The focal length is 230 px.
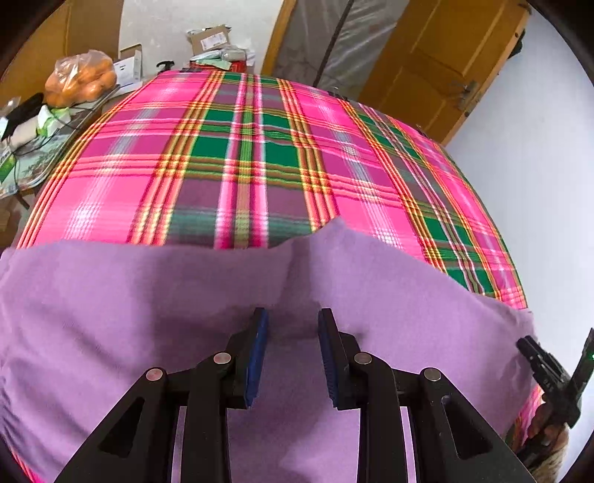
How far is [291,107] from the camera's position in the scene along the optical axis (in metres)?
0.309

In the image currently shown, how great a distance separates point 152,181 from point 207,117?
0.131m

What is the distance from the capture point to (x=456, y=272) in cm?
22.1

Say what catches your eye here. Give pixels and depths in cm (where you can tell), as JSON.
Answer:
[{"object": "purple garment", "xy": [156, 312], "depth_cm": 10.7}, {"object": "box", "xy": [210, 37]}, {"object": "plaid-covered table", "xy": [260, 156], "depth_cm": 21.7}]

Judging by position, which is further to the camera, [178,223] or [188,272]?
[178,223]

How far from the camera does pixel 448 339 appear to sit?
15.1cm

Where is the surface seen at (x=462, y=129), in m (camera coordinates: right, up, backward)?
(0.928, 0.704, -0.885)

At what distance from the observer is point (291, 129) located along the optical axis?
26.6 centimetres

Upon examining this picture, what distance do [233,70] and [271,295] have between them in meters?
1.217

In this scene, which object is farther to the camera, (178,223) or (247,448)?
(178,223)

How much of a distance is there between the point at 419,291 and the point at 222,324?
0.142 m

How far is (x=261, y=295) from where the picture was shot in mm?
132

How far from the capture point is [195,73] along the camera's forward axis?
0.326 metres

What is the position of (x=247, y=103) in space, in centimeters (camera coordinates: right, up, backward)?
(-7.2, 22.5, -28.0)

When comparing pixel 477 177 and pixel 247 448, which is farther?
pixel 477 177

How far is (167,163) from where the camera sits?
179 millimetres

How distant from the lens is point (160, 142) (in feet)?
0.628

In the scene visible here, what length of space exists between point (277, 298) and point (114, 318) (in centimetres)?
9.9
